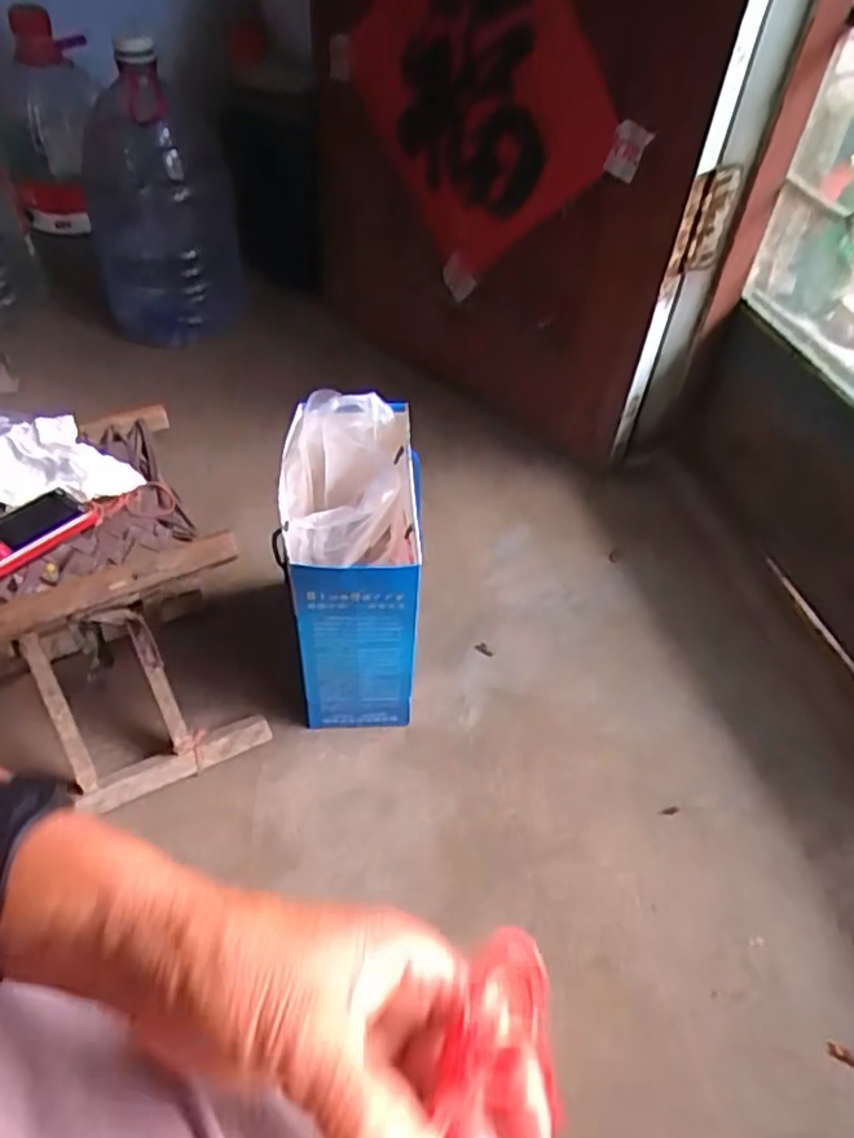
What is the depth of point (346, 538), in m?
0.79
